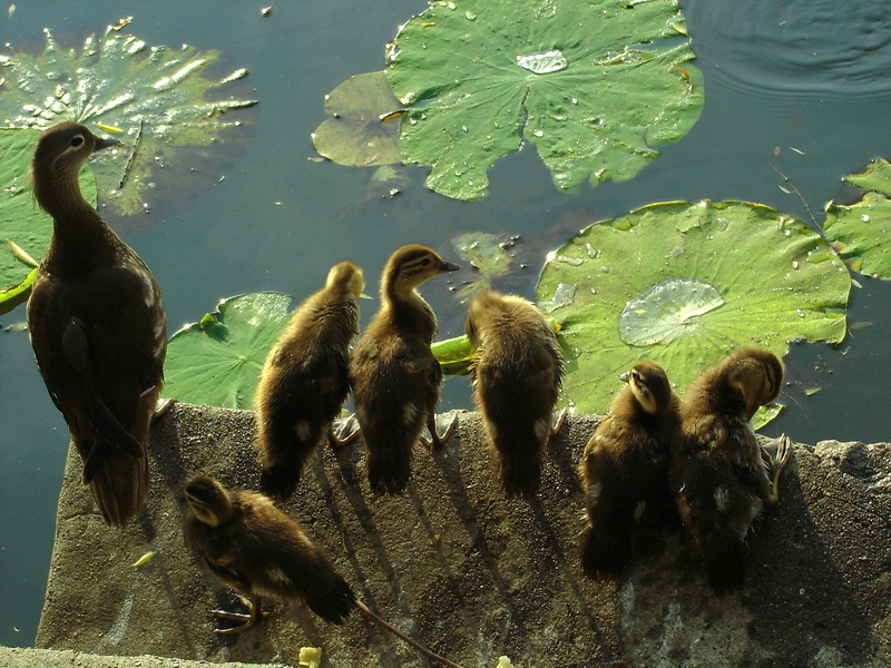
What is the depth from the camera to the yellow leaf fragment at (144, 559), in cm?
407.8
